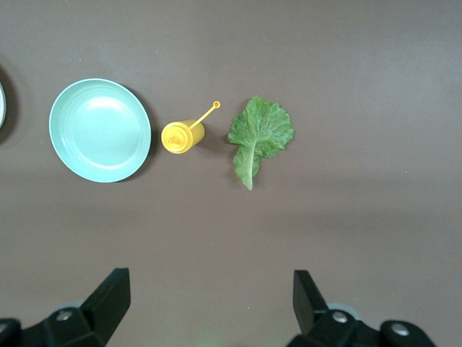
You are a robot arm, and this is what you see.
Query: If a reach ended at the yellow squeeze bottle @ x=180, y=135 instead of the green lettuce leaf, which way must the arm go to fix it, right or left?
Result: Right
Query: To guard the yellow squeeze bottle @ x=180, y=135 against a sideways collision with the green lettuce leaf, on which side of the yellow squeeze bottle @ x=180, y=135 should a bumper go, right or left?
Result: Right
